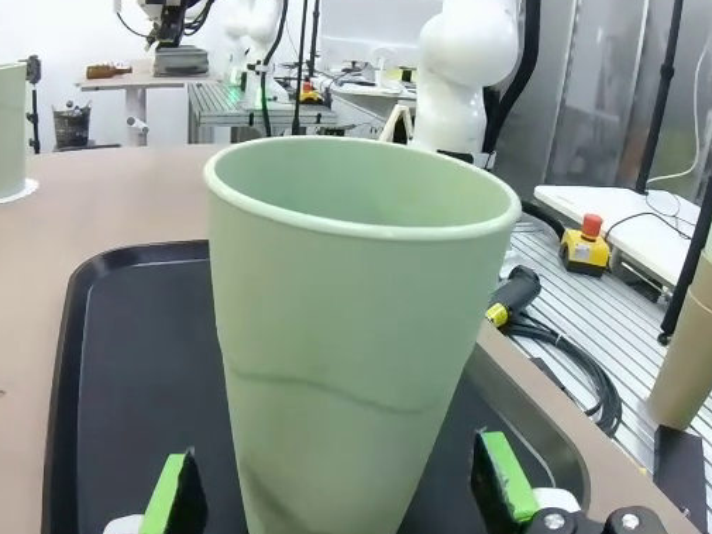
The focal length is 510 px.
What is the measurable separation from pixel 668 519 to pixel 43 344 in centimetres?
39.3

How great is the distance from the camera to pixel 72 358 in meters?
0.268

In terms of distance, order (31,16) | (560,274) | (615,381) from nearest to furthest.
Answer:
(615,381), (560,274), (31,16)

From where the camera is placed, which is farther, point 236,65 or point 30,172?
point 236,65

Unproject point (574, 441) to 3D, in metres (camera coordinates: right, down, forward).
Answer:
(0.129, 0.102, 0.271)

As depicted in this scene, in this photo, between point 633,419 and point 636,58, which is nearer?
point 633,419

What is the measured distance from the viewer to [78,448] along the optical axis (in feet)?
0.713

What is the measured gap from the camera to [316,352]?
0.114 m

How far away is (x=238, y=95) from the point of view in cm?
196.5

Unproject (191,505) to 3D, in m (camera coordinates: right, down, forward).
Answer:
(-0.043, 0.062, 0.119)

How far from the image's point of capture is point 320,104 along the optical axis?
2.222 meters

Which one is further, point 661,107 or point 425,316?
point 661,107

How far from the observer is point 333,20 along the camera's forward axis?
7.396 ft

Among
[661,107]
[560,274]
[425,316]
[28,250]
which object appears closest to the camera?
[425,316]

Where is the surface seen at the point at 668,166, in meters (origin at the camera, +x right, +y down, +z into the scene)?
(1.651, -0.539, 2.321)

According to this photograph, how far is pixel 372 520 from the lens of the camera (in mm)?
158

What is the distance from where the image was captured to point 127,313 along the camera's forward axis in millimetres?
331

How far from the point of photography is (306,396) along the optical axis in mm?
122

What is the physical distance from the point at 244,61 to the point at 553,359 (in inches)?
70.15

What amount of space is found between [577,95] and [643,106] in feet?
1.618

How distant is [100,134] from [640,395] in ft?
8.848

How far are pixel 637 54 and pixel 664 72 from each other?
5.585 feet

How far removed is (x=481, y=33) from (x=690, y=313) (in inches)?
16.57
